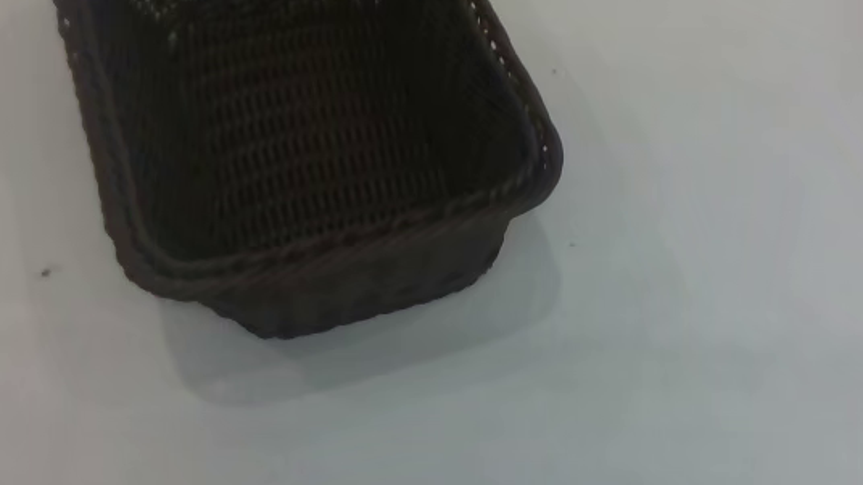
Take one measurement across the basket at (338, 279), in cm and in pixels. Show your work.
Real span ≈ 20.3 cm
Edges: (92, 163), (562, 163)
Span in the image = 562 - 92 = 470 px
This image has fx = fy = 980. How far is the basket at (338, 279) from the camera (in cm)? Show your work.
Depth = focal length × real span / span in the image = 980 × 20.3 / 470 = 42.3 cm
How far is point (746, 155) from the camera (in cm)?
59.4
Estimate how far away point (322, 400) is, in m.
0.490
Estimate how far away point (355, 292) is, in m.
0.463
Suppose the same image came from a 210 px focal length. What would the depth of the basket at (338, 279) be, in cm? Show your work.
Depth = focal length × real span / span in the image = 210 × 20.3 / 470 = 9.1 cm
